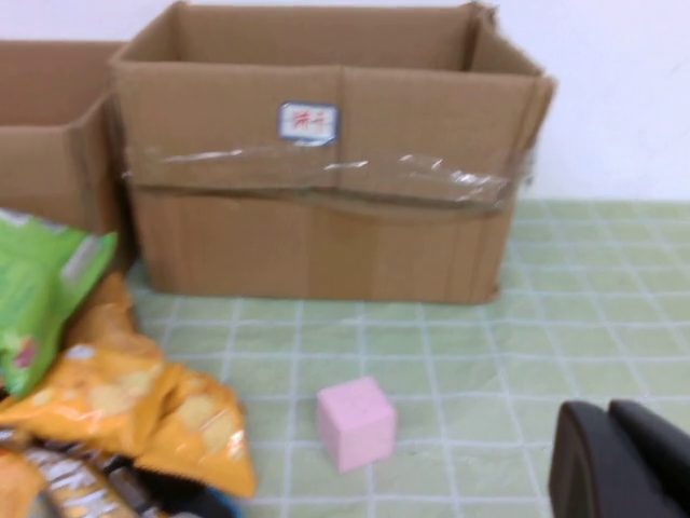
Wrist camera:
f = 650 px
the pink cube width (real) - 4.7 cm.
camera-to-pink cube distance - 36.7 cm.
